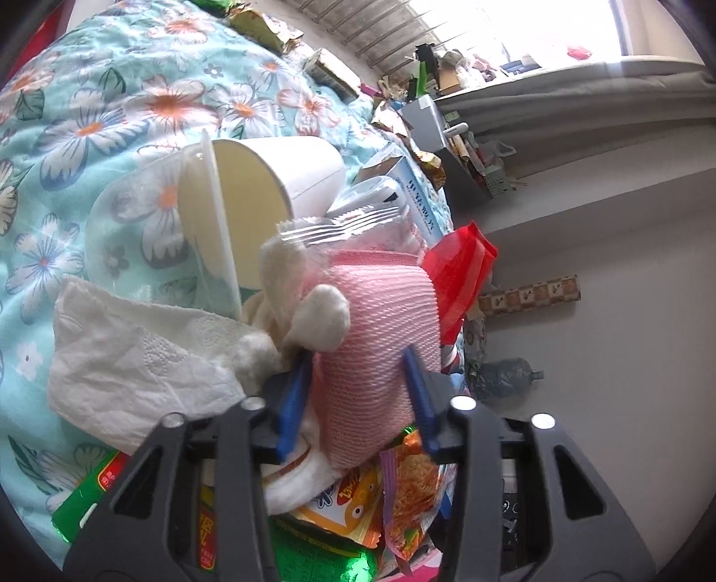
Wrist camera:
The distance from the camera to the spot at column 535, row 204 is 48 inches.
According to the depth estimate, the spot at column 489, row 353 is 70 inches from the camera.
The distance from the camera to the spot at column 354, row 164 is 10 inches.
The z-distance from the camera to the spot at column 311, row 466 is 4 inches.
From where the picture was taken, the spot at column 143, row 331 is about 3 inches away.
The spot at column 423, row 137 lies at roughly 39 inches from the camera.
